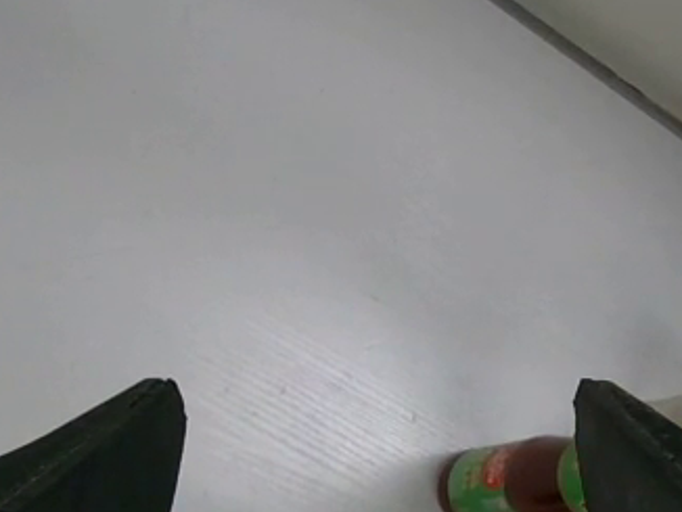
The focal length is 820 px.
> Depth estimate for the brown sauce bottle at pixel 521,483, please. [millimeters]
about 421 millimeters
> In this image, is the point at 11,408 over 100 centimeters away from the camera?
no
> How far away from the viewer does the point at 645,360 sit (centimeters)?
about 59.6 centimeters
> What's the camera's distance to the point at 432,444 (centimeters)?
about 51.4 centimeters
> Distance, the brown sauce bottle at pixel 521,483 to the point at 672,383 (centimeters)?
about 23.9 centimeters
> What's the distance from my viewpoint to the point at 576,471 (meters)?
about 0.389 meters
